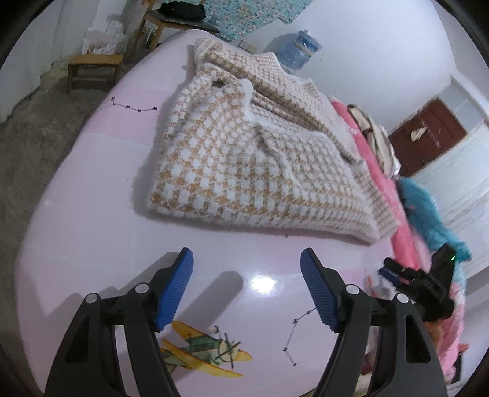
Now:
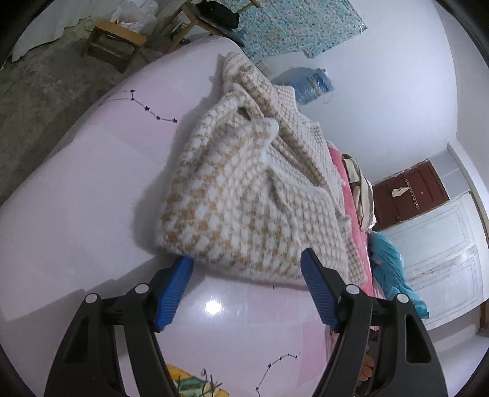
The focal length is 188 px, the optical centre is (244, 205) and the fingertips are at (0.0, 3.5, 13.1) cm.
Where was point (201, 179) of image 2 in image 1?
[174, 145]
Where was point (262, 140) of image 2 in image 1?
[237, 100]
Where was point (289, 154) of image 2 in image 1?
[280, 110]
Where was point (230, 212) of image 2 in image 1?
[211, 167]
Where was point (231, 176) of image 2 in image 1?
[207, 138]
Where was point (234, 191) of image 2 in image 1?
[218, 150]
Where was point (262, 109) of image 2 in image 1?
[239, 77]
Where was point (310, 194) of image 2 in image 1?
[303, 138]
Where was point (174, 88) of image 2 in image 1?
[150, 85]
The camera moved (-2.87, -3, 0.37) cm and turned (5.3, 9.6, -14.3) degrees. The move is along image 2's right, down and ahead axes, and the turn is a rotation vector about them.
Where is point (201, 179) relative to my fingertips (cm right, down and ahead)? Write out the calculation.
Match in image 1: (174, 145)
Lens distortion: small
Corrected for the turn = (174, 145) rotated by (-5.3, -9.6, 14.3) degrees = (155, 140)
Shift in x = 155 - 201 = -46 px
Pixels from centre = 155 - 244 = -89 px
Depth = (focal length × move right - pixels from centre × move ahead) / shift = (188 × (-2.87) - (-89) × 0.37) / (-46) = (-539.56 - (-32.93)) / (-46) = -506.63 / (-46) = 11.0 cm
Right of the camera = (x - centre x) × depth / focal length = (201 - 244) × 11.0 / 188 = -2.5 cm
Down from the camera = (y - centre y) × depth / focal length = (179 - 205) × 11.0 / 188 = -1.5 cm
Offset = (right, down, depth) - fingertips = (-2.5, -1.5, 11.0) - (0.0, 3.5, 13.1) = (-2.5, -5.0, -2.1) cm
If I closed now, would that point be between the fingertips? no
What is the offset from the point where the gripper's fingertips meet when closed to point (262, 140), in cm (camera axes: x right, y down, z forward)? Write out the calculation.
Match in image 1: (237, 100)
Lens distortion: noticeable, but triangulation still works here
Corrected for the turn = (237, 100) rotated by (-5.3, -9.6, 14.3) degrees = (230, 118)
Shift in x = 230 - 262 = -32 px
Pixels from centre = 230 - 244 = -14 px
Depth = (focal length × move right - pixels from centre × move ahead) / shift = (188 × (-2.87) - (-14) × 0.37) / (-32) = (-539.56 - (-5.18)) / (-32) = -534.38 / (-32) = 16.7 cm
Right of the camera ≈ 1.7 cm
Down from the camera ≈ -6.0 cm
Offset = (right, down, depth) - fingertips = (1.7, -6.0, 16.7) - (0.0, 3.5, 13.1) = (1.7, -9.5, 3.6) cm
If I closed now, would that point be between the fingertips? no
